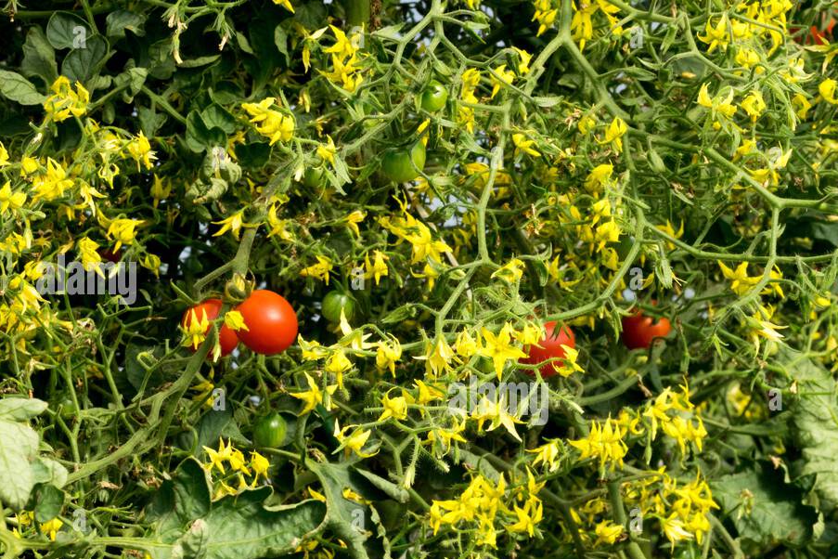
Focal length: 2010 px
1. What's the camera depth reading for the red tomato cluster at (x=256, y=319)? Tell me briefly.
Looking through the camera, the red tomato cluster at (x=256, y=319) is about 86.9 cm away.
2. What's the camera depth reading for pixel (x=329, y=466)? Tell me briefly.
Looking through the camera, pixel (x=329, y=466) is about 88.1 cm away.
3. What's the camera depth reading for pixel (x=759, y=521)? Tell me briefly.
Looking through the camera, pixel (x=759, y=521) is about 99.2 cm away.
